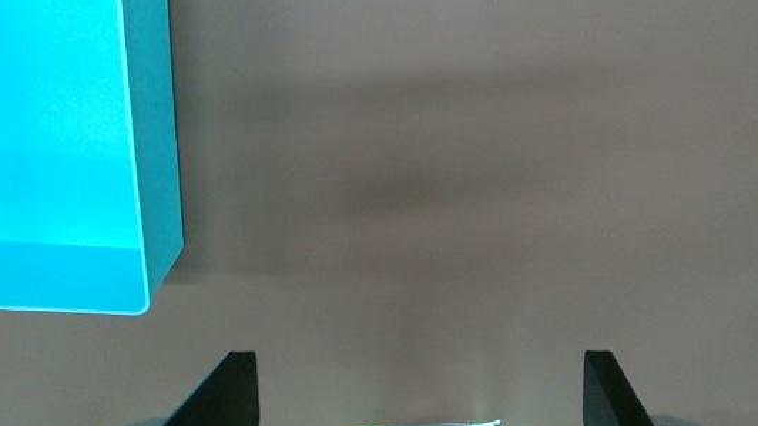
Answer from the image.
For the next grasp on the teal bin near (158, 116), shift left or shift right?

left

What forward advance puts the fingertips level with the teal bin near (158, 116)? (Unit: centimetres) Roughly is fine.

34 centimetres

